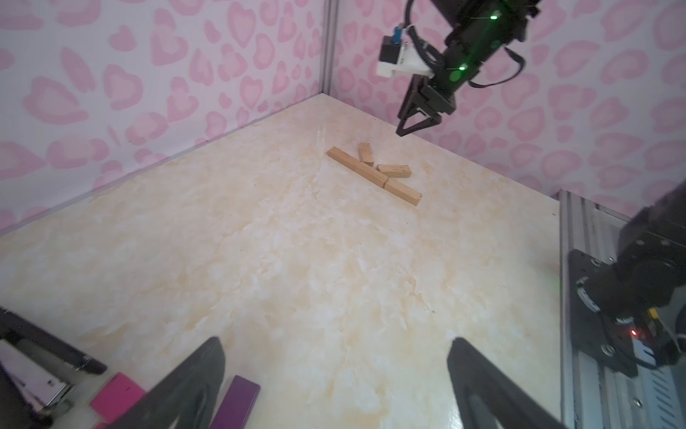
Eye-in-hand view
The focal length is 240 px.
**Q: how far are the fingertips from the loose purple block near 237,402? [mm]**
216

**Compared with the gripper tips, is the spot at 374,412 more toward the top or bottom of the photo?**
bottom

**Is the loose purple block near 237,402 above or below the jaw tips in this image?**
below

